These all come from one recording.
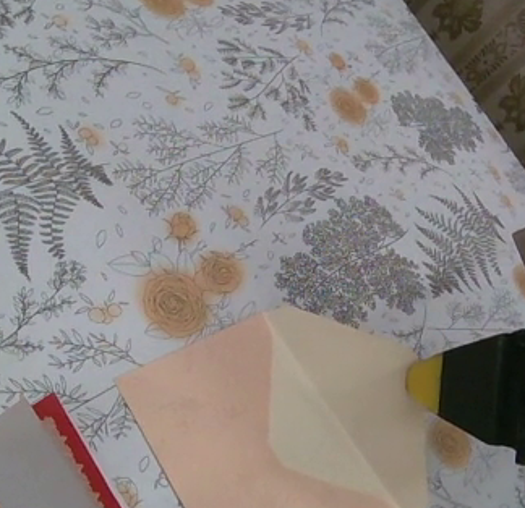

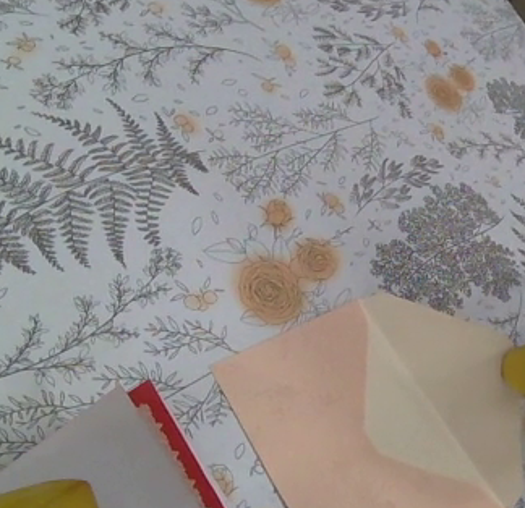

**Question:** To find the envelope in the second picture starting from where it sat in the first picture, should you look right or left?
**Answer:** right

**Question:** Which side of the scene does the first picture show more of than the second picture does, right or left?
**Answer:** right

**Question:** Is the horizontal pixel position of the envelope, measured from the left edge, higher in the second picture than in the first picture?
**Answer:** yes

